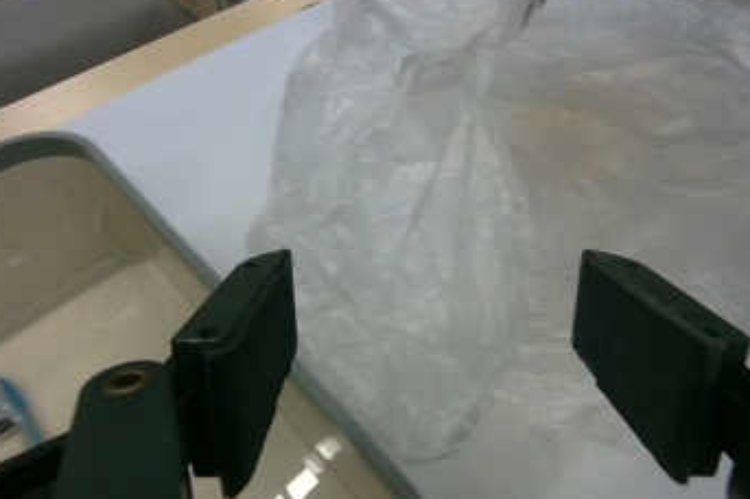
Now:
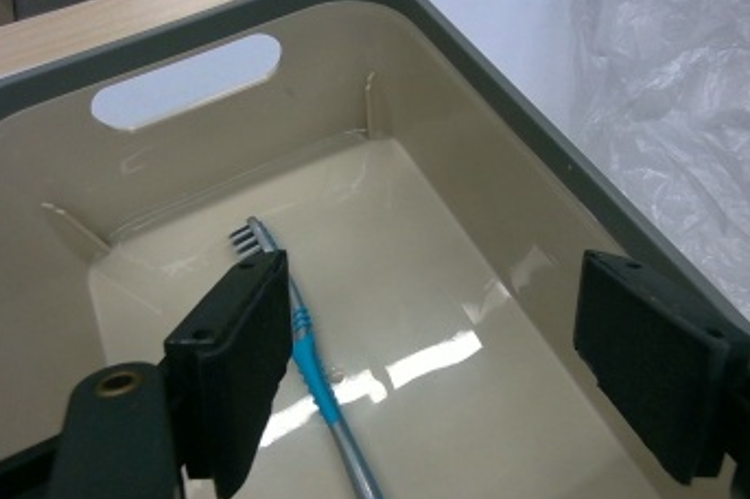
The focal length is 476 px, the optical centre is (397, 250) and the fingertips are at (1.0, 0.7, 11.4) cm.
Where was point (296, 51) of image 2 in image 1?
[7, 211]
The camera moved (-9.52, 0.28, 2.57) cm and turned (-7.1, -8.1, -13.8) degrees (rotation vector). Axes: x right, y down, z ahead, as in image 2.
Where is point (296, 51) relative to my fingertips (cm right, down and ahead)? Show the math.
Same point in image 1: (7, 211)
Lens distortion: small
Corrected for the turn = (7, 211) rotated by (7.1, 8.1, 13.8) degrees = (124, 79)
Parallax in x = 124 - 296 = -172 px
Pixels from centre = 124 - 397 = -273 px
Depth = (focal length * move right - pixels from centre * move ahead) / parallax = (476 * (-9.52) - (-273) * 2.57) / (-172) = (-4531.52 - (-701.61)) / (-172) = -3829.91 / (-172) = 22.3 cm
Right of the camera = (x - centre x) * depth / focal length = (296 - 397) * 22.3 / 476 = -4.7 cm
Down from the camera = (y - centre y) * depth / focal length = (51 - 250) * 22.3 / 476 = -9.3 cm
From the fingertips = (right, down, depth) - fingertips = (-4.7, -9.3, 22.3) - (1.0, 0.7, 11.4) = (-5.7, -10.0, 10.9) cm
Between the fingers? no
